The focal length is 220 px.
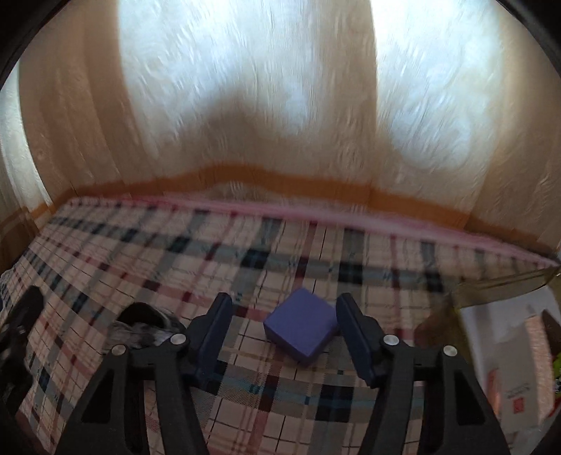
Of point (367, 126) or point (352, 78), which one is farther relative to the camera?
point (367, 126)

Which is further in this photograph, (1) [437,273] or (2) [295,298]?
(1) [437,273]

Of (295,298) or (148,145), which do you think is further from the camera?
(148,145)

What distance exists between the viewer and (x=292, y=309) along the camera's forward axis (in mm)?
131

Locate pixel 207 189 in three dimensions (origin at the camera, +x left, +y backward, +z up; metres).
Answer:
(0.100, -0.270, 0.069)

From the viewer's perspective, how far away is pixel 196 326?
0.082 metres

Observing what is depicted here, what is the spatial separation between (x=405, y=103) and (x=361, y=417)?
242 millimetres

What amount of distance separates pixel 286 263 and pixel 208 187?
0.162 m

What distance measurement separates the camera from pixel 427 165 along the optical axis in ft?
0.565

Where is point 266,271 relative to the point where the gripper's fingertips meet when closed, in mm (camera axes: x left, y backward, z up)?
(15, -49, 11)

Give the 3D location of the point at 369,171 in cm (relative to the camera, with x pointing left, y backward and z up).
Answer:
(-9.0, -20.4, 7.3)

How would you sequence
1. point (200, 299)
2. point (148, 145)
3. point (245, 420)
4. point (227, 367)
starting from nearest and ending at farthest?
point (245, 420), point (227, 367), point (200, 299), point (148, 145)

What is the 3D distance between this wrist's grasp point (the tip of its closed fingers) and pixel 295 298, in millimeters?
10

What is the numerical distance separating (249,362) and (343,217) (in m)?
0.166

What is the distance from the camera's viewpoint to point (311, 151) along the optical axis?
0.650ft

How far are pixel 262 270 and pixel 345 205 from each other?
0.393ft

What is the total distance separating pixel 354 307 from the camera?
0.096m

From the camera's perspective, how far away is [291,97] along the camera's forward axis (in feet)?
0.530

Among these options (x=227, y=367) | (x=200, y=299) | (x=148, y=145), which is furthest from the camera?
(x=148, y=145)

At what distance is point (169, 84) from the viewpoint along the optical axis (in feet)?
0.534

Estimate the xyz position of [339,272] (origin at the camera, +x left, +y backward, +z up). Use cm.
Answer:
(-4.8, -17.6, -2.6)

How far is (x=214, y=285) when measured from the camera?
0.169 m

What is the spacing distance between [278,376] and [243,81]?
0.859ft

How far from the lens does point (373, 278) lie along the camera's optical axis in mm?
170

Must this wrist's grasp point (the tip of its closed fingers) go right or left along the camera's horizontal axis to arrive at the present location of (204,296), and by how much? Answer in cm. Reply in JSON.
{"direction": "left", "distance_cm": 6.4}

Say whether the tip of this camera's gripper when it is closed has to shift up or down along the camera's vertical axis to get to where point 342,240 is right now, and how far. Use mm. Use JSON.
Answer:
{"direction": "up", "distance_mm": 37}

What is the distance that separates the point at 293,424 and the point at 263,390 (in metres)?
0.030
